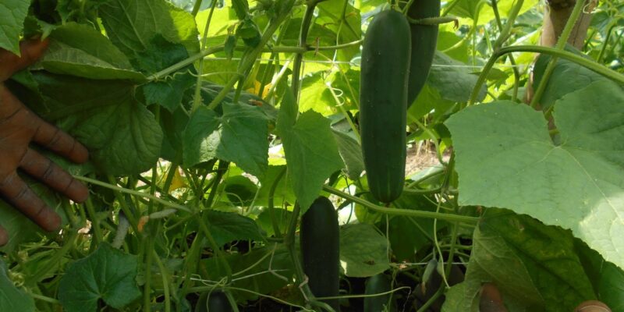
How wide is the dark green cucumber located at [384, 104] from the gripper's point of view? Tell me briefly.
Around 0.048 m, I'd say.

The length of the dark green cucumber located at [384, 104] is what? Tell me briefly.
0.194 m.

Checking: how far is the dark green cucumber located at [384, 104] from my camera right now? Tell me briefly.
Roughly 0.982 m.

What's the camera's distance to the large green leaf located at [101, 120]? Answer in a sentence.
The depth is 0.977 m.

